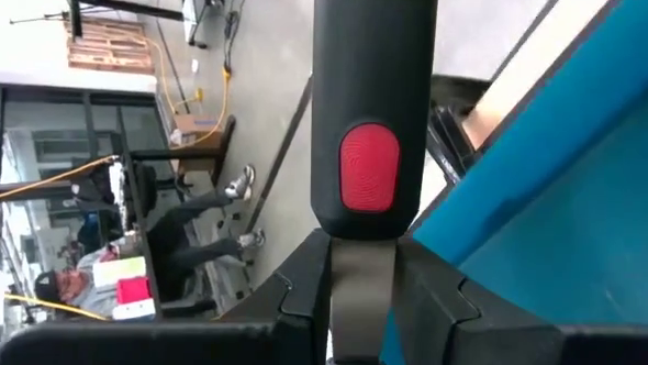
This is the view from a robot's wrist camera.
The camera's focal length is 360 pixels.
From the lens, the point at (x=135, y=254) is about 183.5 cm away.
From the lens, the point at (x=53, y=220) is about 356.2 cm away.
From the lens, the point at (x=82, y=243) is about 356.1 cm away.
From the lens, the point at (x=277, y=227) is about 229.0 cm away.
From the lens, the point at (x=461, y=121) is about 18.6 cm away.
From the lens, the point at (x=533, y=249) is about 17.5 cm away.
